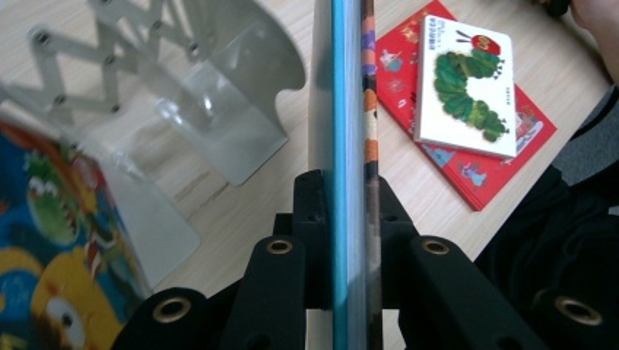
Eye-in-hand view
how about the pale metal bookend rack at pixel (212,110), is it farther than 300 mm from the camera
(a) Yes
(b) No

(a)

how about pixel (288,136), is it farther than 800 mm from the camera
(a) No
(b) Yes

(a)

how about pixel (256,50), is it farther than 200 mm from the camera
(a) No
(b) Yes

(b)

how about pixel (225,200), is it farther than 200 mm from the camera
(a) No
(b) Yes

(b)

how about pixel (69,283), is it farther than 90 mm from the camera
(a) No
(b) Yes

(b)

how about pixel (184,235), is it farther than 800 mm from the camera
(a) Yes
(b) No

(b)

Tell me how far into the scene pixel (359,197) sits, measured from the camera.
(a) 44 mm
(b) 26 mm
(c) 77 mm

(c)

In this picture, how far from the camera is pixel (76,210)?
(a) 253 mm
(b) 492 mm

(a)

